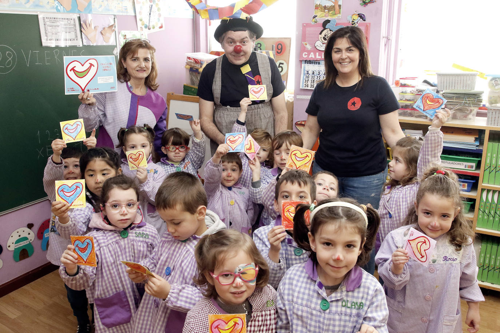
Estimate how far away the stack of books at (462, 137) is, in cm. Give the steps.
Endpoints: (443, 136), (479, 140)
Real size ≈ 28.7 cm
Size in the image = √((479 − 443)² + (140 − 136)²) = 36 px
Focal length ≈ 410 px
Distance = focal length × real size ÷ size in the image = 410 × 28.7 ÷ 36 = 326.9 cm
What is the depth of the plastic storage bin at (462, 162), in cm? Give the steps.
Endpoints: (441, 160), (477, 164)
Real size ≈ 28.3 cm
Size in the image = √((477 − 441)² + (164 − 160)²) = 36 px
Distance = focal length × real size ÷ size in the image = 410 × 28.3 ÷ 36 = 322.3 cm
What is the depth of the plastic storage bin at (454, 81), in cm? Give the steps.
Endpoints: (437, 81), (476, 80)
Real size ≈ 30.6 cm
Size in the image = √((476 − 437)² + (81 − 80)²) = 39 px
Distance = focal length × real size ÷ size in the image = 410 × 30.6 ÷ 39 = 321.7 cm
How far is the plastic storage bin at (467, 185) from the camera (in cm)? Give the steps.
Endpoints: (458, 181), (475, 181)
Real size ≈ 13.3 cm
Size in the image = 475 − 458 = 17 px
Distance = focal length × real size ÷ size in the image = 410 × 13.3 ÷ 17 = 320.8 cm
